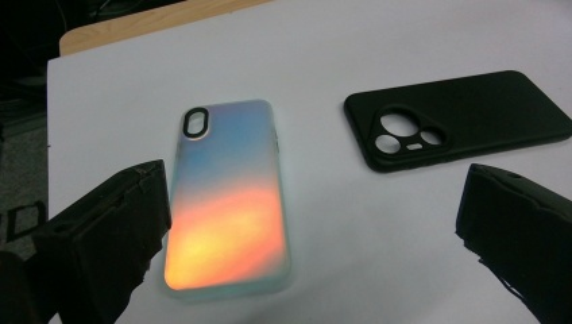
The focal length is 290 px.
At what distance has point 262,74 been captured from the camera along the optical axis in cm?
27.5

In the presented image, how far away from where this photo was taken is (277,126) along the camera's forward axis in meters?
0.238

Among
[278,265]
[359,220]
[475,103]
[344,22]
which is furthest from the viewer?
[344,22]

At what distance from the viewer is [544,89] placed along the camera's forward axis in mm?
254

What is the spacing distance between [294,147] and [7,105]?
1389 millimetres

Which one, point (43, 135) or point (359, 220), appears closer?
point (359, 220)

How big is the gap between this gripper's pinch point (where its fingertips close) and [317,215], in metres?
0.084

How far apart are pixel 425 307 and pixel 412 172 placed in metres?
0.089

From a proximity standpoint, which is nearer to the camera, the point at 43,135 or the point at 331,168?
the point at 331,168

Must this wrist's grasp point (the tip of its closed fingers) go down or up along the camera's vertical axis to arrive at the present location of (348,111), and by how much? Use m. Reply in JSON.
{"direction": "up", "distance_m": 0.048}

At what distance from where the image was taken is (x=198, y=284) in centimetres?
16.3

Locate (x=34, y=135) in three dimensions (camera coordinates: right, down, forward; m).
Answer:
(-0.944, -0.100, 1.089)

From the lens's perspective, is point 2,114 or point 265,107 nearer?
point 265,107

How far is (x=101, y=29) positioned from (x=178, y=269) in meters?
0.343

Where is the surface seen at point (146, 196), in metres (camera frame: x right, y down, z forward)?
(-0.037, 0.009, 0.076)

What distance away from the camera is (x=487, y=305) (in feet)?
0.522

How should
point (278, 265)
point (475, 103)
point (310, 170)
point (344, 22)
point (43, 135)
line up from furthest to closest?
point (43, 135)
point (344, 22)
point (475, 103)
point (310, 170)
point (278, 265)

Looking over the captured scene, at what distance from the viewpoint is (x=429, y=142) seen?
214 millimetres

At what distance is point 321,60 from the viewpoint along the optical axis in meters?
0.285

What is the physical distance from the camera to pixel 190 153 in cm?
21.2

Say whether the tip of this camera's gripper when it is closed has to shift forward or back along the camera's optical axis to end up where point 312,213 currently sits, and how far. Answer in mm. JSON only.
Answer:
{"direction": "forward", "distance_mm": 79}

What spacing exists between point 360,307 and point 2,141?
1.421 m

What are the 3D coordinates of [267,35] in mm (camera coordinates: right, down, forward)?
(-20, -135, 311)

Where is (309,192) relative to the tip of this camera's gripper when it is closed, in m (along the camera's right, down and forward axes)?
(0.007, 0.013, 0.088)

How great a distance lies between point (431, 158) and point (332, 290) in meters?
0.115

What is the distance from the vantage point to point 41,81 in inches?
45.70

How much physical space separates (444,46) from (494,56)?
0.046m
